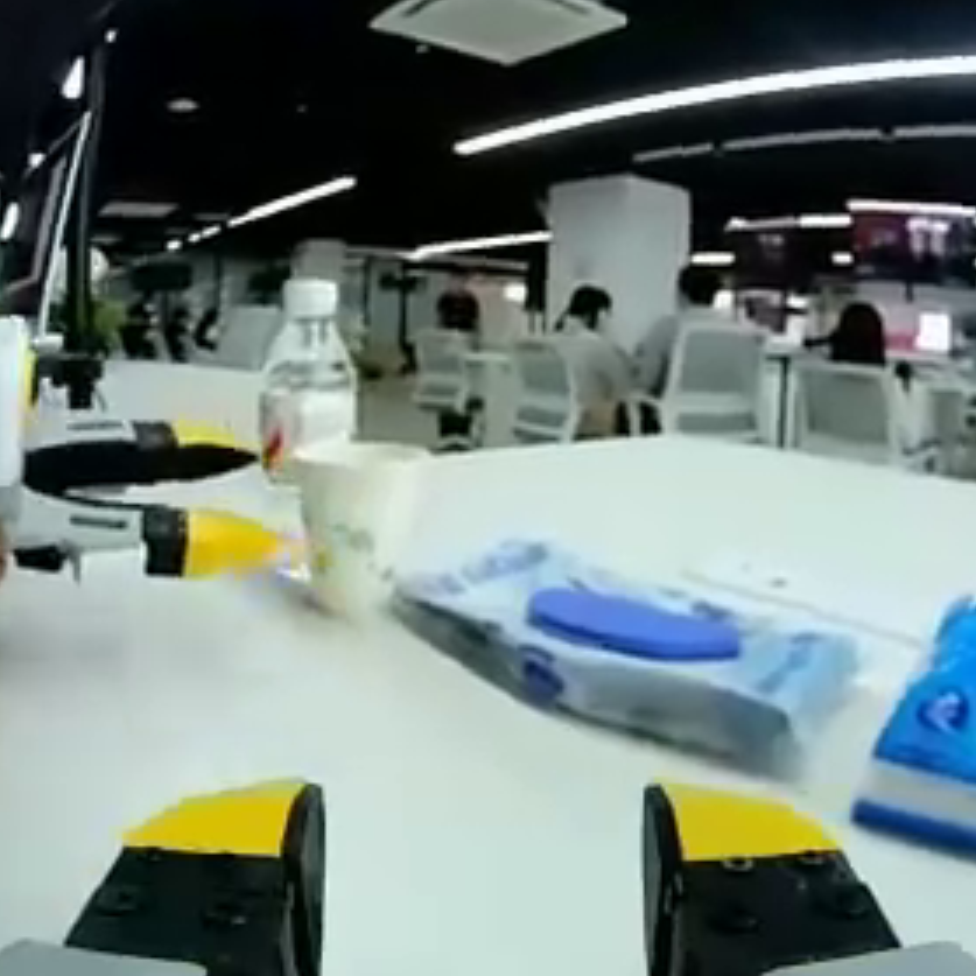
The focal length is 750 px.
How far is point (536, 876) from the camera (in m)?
0.20
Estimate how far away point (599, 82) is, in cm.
416.6
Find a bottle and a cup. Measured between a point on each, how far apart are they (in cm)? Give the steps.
Bottle: pixel (306, 369), depth ≈ 43.5 cm
Cup: pixel (358, 484), depth ≈ 39.6 cm
Offset across the image ≈ 7.7 cm
Depth offset = 43.5 − 39.6 = 3.9 cm
Distance = √(offset across the image² + depth offset²) = √(7.7² + 3.9²) = 8.6 cm
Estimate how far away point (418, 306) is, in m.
5.14
